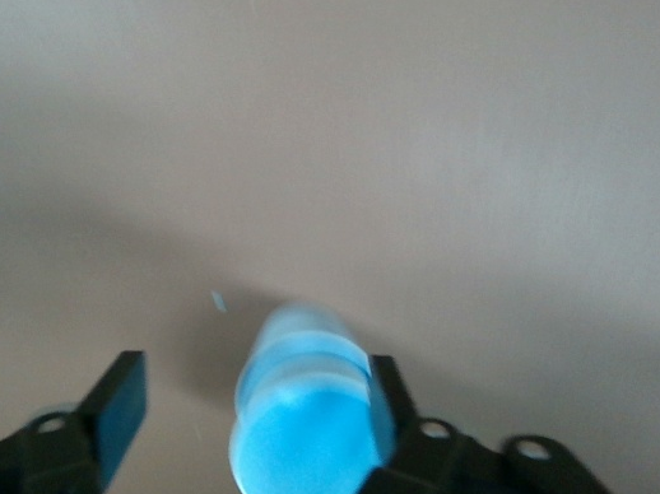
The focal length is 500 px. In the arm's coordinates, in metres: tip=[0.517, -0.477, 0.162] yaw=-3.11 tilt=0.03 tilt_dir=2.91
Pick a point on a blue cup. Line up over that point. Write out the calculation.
Blue cup: pixel (307, 415)
Going straight down, the gripper lands at: (265, 274)
Error right in the picture ≈ 0.018 m
Error up in the picture ≈ -0.026 m
Picture right, in the arm's axes = (cos(yaw), sin(yaw)) = (cos(-3.11), sin(-3.11)) = (-1.000, -0.032)
Picture up, in the arm's axes = (-sin(yaw), cos(yaw)) = (0.032, -1.000)
Move = error right × picture right + error up × picture up = 0.018 × (-1.000, -0.032) + (-0.026) × (0.032, -1.000) = (-0.019, 0.025) m
Target = tip + move = (0.517, -0.477) + (-0.019, 0.025) = (0.498, -0.452) m
Length of the move = √((-0.019)² + 0.025²) = 0.031 m
Already lined up (within 0.02 m)? 0.031 ≥ 0.02, so no
